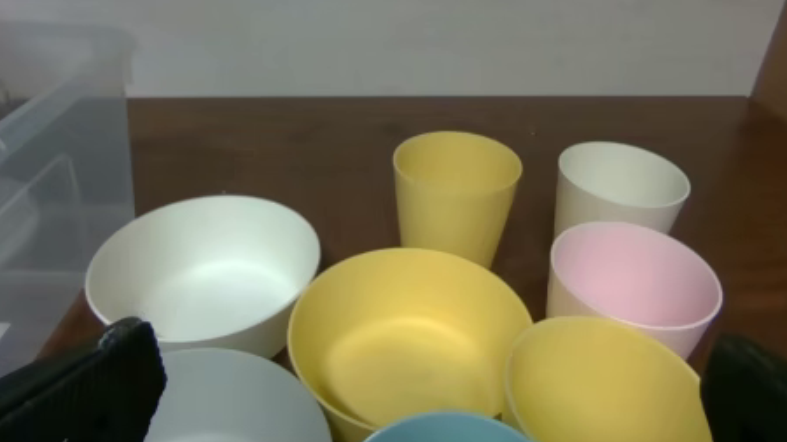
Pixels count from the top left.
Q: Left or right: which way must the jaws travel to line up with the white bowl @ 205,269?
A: Left
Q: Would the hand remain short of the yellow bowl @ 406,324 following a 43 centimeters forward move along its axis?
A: Nope
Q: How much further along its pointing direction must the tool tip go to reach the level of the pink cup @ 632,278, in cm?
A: Approximately 18.3 centimeters
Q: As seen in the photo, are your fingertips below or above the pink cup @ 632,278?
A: Below
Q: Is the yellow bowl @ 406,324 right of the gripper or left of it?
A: Left
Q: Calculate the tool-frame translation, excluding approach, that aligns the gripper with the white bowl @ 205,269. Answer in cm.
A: Left by 13.9 centimeters / down by 13.7 centimeters
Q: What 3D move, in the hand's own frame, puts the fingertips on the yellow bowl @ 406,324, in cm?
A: Left by 1.1 centimeters / down by 15.2 centimeters / forward by 19.3 centimeters
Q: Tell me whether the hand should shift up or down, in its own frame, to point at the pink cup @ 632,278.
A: Down
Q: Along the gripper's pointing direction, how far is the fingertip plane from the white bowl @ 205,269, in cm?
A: Approximately 22.4 centimeters
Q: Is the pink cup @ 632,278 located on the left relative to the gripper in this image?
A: Nope
